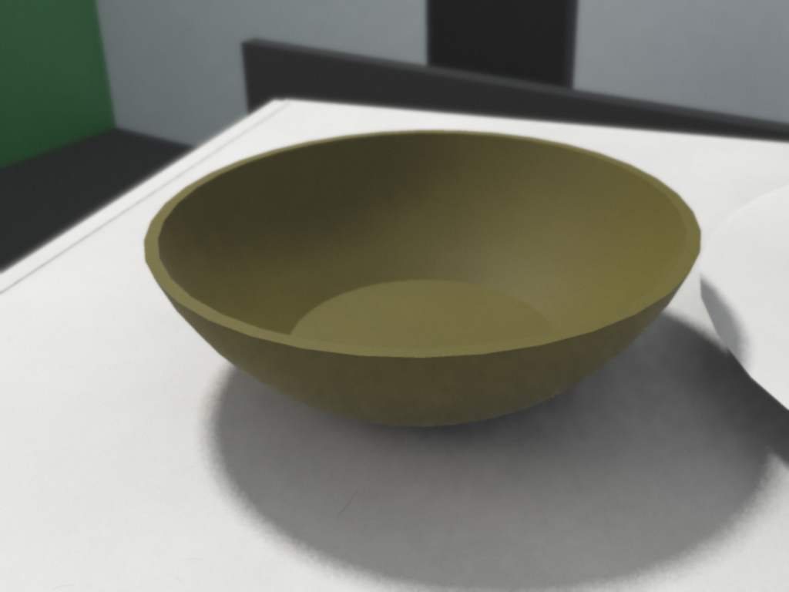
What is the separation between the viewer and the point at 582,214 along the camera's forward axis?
0.253 metres

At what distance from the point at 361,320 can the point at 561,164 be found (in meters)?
0.066

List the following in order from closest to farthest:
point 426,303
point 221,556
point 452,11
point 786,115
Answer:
point 221,556 → point 426,303 → point 452,11 → point 786,115

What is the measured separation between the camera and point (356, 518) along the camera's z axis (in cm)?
18.8

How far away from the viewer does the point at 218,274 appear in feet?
0.776

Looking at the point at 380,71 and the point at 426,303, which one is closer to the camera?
the point at 426,303

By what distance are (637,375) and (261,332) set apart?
0.095 meters

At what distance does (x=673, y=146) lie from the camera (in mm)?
363

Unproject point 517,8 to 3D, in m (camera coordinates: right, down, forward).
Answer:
(0.211, -0.492, 1.720)

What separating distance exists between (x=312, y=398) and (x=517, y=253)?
91mm

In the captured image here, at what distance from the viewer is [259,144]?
377 mm

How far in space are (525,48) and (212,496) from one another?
1637mm

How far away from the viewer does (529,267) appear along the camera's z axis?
258 millimetres

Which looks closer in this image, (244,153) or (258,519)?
(258,519)

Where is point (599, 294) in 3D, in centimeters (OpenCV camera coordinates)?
(4.8, 0.0, 23.6)

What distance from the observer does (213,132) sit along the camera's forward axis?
3806mm

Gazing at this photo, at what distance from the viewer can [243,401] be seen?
0.224 metres

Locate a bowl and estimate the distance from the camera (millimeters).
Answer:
(422, 269), 266 millimeters
